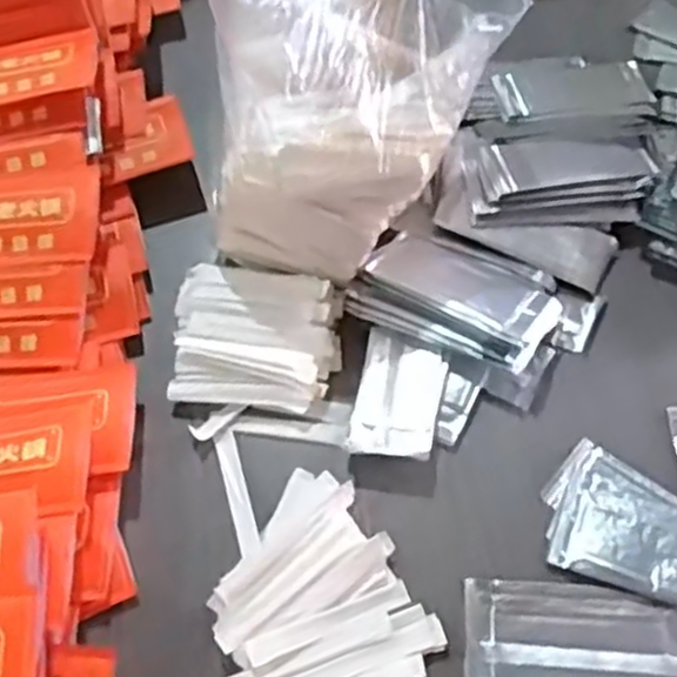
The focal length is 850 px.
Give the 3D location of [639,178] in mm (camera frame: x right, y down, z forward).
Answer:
(212, -113, 585)

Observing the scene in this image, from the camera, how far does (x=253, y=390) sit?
54.4cm

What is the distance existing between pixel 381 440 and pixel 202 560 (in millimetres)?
124

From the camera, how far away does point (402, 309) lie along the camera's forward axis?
550mm

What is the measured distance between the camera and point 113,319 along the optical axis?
1.887 feet

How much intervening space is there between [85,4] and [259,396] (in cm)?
35.0

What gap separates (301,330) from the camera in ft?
1.80

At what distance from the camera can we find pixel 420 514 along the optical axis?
1.655ft

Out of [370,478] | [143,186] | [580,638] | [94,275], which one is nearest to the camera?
[580,638]

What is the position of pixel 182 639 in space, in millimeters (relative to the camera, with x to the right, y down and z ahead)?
(-84, 164, 476)

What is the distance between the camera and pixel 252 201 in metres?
0.53

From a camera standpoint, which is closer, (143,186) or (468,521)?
(468,521)

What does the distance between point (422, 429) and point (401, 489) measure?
0.124 ft

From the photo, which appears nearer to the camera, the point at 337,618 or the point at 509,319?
the point at 337,618

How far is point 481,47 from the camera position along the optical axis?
1.672 ft

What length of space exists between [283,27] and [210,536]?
295mm

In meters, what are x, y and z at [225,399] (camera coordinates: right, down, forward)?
(-0.072, 0.038, 0.546)

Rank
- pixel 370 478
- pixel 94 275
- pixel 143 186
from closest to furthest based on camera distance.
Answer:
pixel 370 478 < pixel 94 275 < pixel 143 186

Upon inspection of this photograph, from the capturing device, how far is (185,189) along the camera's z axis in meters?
0.66

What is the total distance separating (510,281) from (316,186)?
0.14 meters

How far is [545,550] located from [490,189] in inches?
9.58

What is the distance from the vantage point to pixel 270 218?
1.770 feet
